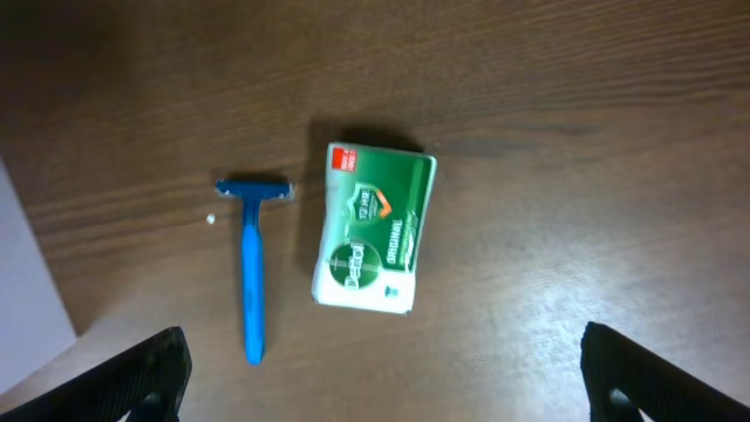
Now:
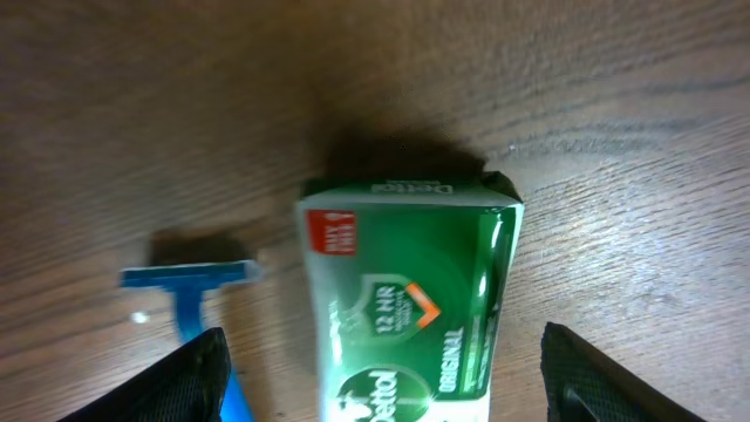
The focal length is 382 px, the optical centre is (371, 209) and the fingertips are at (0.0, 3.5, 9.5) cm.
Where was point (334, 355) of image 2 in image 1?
[333, 231]
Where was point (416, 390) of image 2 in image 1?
[374, 259]
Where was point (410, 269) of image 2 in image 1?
[379, 183]
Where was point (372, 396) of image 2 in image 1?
[349, 262]
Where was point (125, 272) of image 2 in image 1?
[218, 182]
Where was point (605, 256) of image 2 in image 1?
[489, 213]
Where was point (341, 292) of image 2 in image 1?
[343, 192]
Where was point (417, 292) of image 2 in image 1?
[381, 196]
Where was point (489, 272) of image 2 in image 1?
[418, 189]
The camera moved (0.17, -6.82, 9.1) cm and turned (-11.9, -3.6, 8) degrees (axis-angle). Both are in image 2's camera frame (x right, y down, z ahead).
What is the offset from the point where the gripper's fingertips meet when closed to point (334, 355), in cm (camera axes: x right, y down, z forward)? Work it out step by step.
Same point in image 1: (333, 231)
Lens distortion: small
Without the rotation = (333, 231) rotated by (11.9, 3.6, -8) degrees = (355, 155)
Shift in y = 155 - 355 = -200 px
Pixels from centre = 155 - 209 = -54 px
Depth = (focal length × move down - pixels from centre × move ahead) / shift = (382 × (-6.82) - (-54) × 9.1) / (-200) = (-2605.24 - (-491.4)) / (-200) = -2113.84 / (-200) = 10.6 cm
Right of the camera = (x - centre x) × depth / focal length = (334 - 371) × 10.6 / 382 = -1.0 cm
Down from the camera = (y - centre y) × depth / focal length = (355 - 209) × 10.6 / 382 = 4.1 cm
Offset = (right, down, depth) - fingertips = (-1.0, 4.1, 10.6) - (0.0, 3.5, 9.5) = (-1.0, 0.6, 1.1) cm
Between the fingers? maybe
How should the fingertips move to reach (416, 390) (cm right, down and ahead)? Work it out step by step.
Same point in image 1: (374, 259)
Lens distortion: small
Without the rotation = (374, 259) rotated by (11.9, 3.6, -8) degrees = (399, 177)
Shift in y = 177 - 390 = -213 px
Pixels from centre = 177 - 209 = -32 px
Depth = (focal length × move down - pixels from centre × move ahead) / shift = (382 × (-6.82) - (-32) × 9.1) / (-213) = (-2605.24 - (-291.2)) / (-213) = -2314.04 / (-213) = 10.9 cm
Right of the camera = (x - centre x) × depth / focal length = (416 - 371) × 10.9 / 382 = 1.3 cm
Down from the camera = (y - centre y) × depth / focal length = (390 - 209) × 10.9 / 382 = 5.2 cm
Offset = (right, down, depth) - fingertips = (1.3, 5.2, 10.9) - (0.0, 3.5, 9.5) = (1.3, 1.7, 1.4) cm
Between the fingers? no
